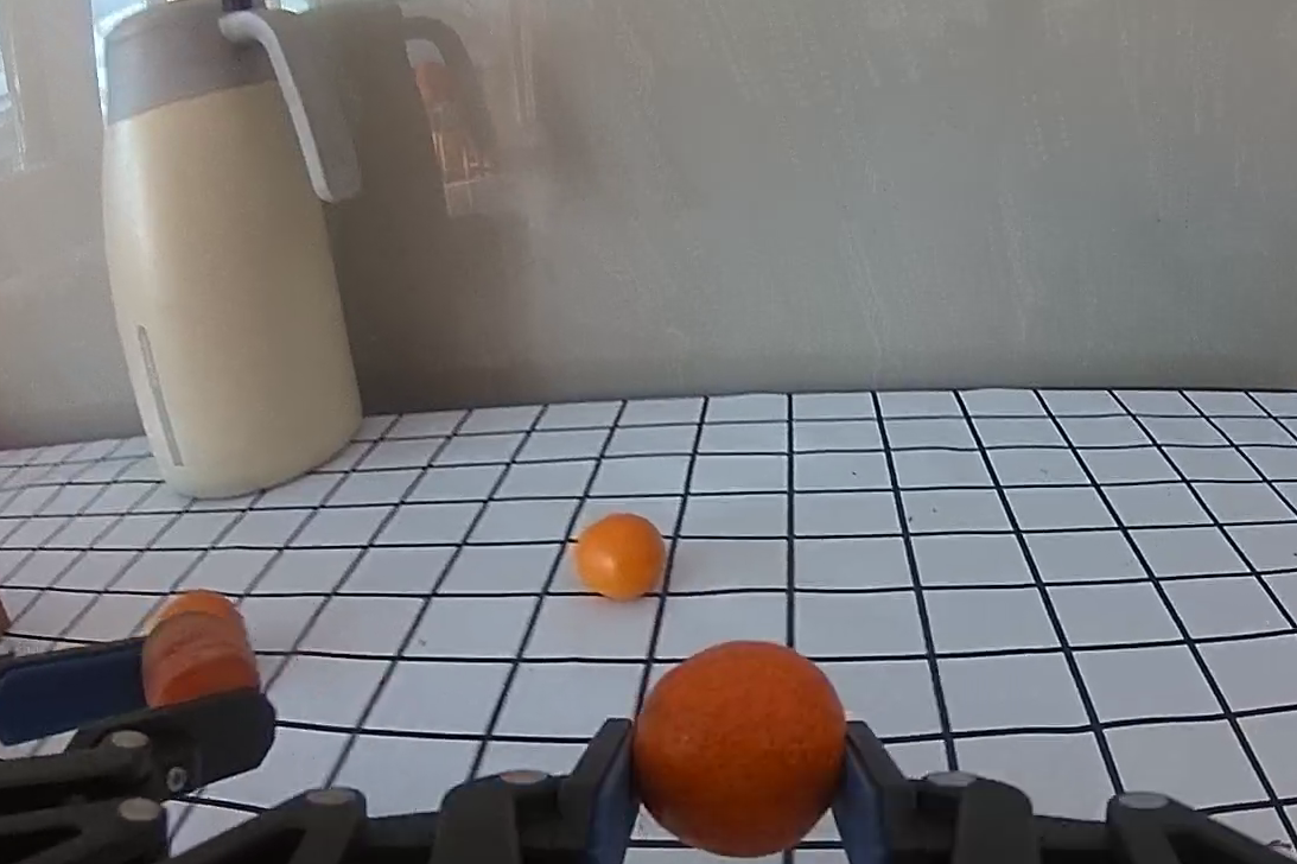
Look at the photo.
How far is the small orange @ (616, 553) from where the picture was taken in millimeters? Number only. 317
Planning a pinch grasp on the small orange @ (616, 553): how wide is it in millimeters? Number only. 34
